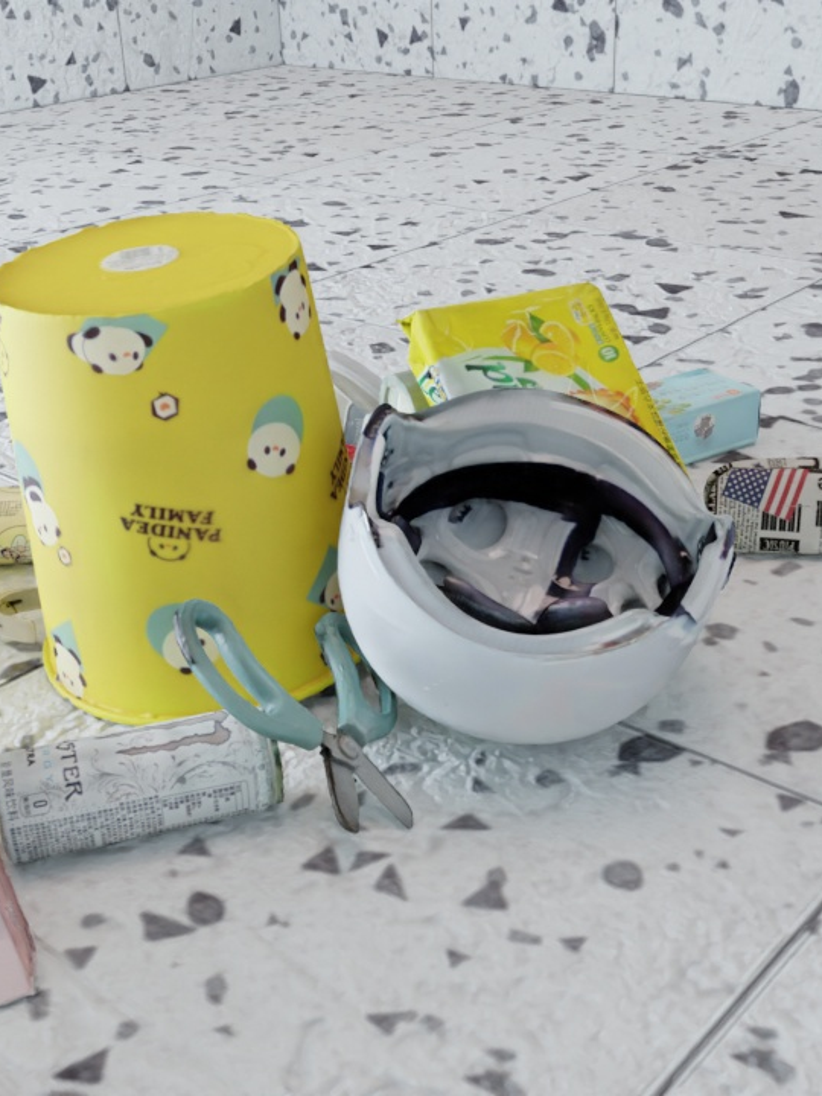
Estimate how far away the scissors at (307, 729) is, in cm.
75.8
